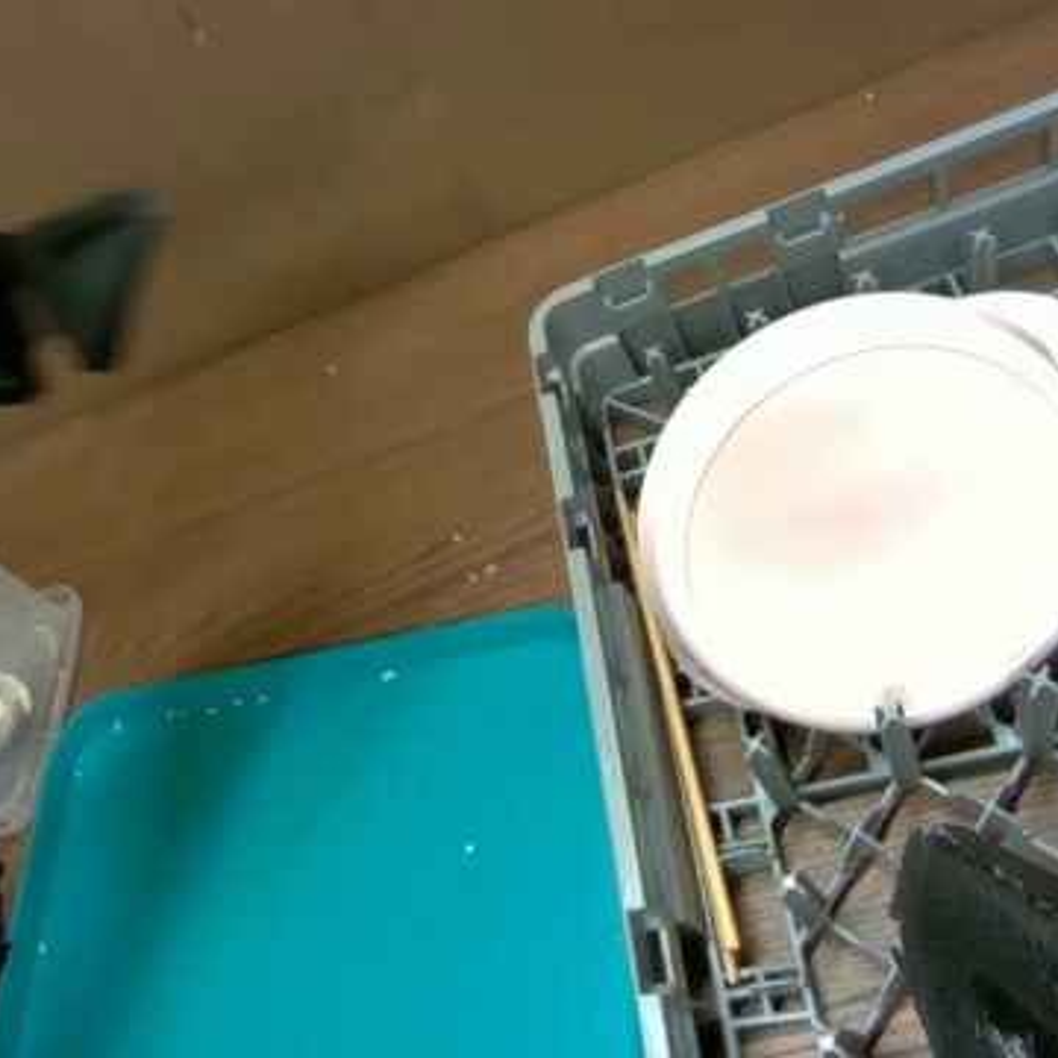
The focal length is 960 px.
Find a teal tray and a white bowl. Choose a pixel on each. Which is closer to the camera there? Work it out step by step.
Teal tray: pixel (318, 886), depth ≈ 53.2 cm
White bowl: pixel (880, 504), depth ≈ 36.3 cm
Depths: 36.3 < 53.2
Answer: white bowl
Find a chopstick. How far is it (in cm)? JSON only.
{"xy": [709, 865], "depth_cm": 42.7}
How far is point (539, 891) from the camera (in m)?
0.475
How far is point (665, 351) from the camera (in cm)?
55.9
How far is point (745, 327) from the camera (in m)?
0.552
